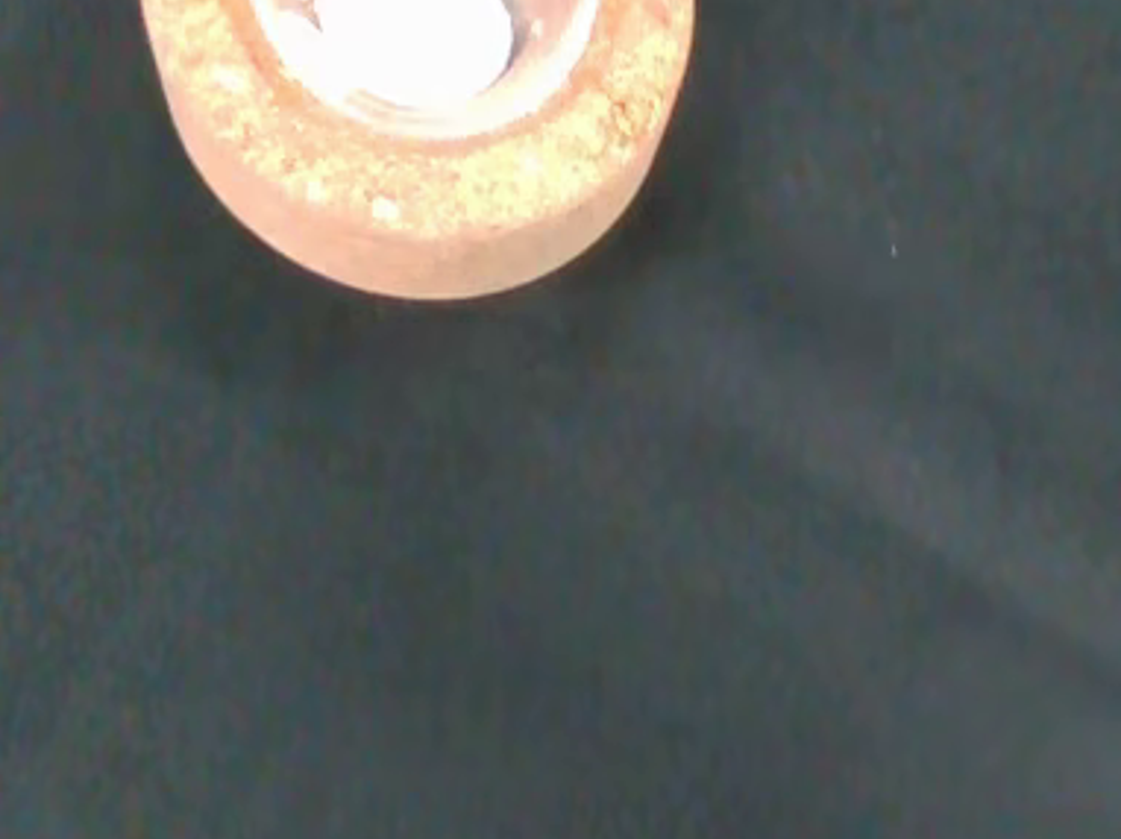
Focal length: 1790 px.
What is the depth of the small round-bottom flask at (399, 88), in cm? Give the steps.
Physical size ≈ 7.6 cm
Endpoints: (183, 140), (691, 18)
Size in the image = √((691 − 183)² + (140 − 18)²) = 522 px
Distance = focal length × physical size ÷ size in the image = 1790 × 7.6 ÷ 522 = 26.1 cm
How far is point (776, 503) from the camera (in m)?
0.287
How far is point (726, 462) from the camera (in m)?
0.287
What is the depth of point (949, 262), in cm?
30.1
